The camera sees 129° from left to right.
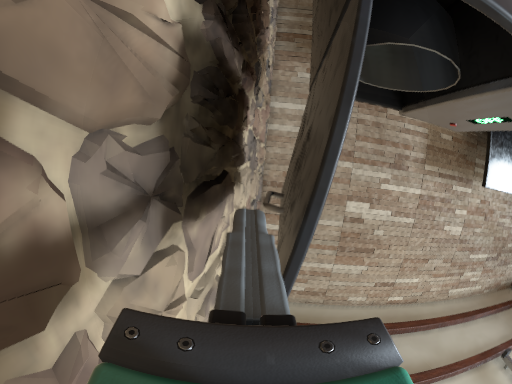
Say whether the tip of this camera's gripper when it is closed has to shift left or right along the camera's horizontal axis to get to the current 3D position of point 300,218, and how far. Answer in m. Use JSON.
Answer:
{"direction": "right", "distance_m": 0.037}

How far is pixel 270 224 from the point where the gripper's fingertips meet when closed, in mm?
1388

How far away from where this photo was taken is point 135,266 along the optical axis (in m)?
0.173

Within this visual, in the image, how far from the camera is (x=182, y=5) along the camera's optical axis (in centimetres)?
19.0

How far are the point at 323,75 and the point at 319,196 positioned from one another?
20.4 centimetres

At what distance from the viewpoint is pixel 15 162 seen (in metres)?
0.062

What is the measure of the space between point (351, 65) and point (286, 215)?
0.601 ft

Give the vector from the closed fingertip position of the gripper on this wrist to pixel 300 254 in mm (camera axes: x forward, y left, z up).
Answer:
(-18, -36, -23)

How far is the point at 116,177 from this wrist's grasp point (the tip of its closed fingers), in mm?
104

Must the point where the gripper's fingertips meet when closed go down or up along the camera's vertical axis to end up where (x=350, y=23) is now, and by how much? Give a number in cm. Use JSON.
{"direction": "up", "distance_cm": 15.0}

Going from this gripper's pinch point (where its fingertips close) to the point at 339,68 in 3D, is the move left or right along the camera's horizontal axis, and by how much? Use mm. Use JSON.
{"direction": "right", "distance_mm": 69}

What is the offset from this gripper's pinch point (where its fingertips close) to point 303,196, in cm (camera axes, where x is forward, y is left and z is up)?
(0.7, -4.2, 1.7)

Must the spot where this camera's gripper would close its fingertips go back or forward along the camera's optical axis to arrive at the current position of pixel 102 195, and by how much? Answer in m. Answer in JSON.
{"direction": "back", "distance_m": 0.039}

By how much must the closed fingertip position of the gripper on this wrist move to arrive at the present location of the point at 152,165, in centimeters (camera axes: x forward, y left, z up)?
(2.6, 9.0, 4.4)

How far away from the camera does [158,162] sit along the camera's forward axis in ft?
0.661

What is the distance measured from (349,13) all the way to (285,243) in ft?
0.703

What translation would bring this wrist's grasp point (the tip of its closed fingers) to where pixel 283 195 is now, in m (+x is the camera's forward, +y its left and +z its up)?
(0.259, -0.057, 0.014)

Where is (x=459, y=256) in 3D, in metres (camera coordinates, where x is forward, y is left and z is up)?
(1.386, -1.814, -0.575)

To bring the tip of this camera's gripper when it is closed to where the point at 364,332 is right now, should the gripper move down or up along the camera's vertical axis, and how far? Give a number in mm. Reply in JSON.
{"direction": "down", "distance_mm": 21}

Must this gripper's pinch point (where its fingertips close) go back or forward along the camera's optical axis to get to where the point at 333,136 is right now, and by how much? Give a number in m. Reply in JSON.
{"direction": "back", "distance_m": 0.035}
